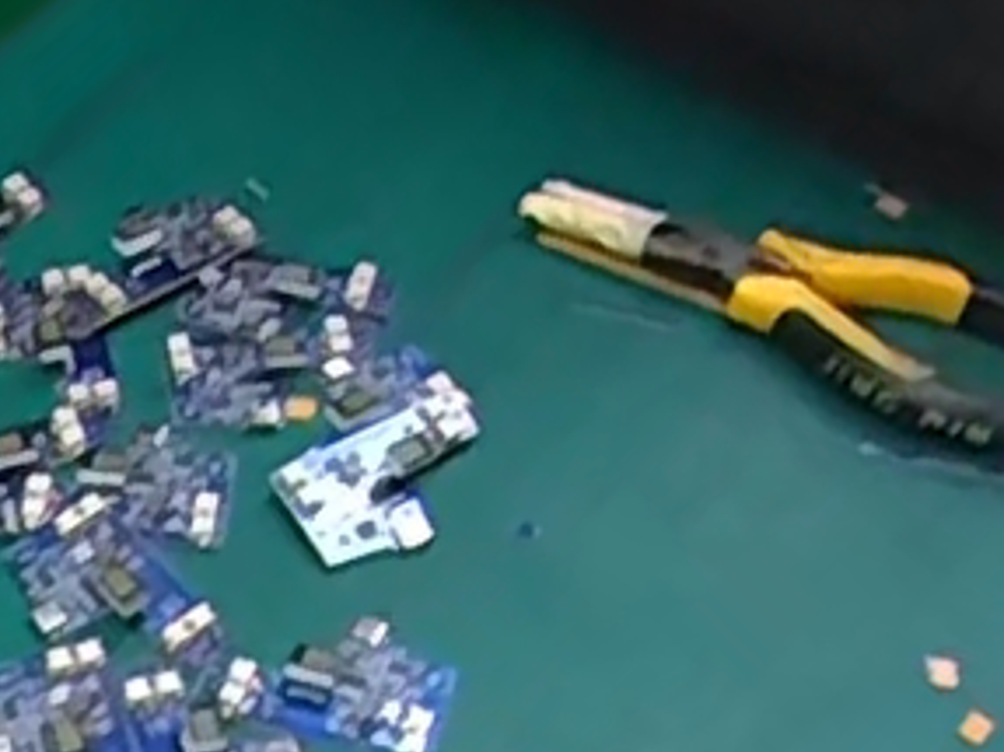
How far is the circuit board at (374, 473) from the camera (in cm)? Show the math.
Endpoints: (301, 535), (480, 426)
True size ≈ 5.6 cm
Apparent size = √((480 − 301)² + (535 − 426)²) = 210 px
Focal length ≈ 1950 px
Distance from the camera = focal length × true size / apparent size = 1950 × 5.6 / 210 = 52.0 cm
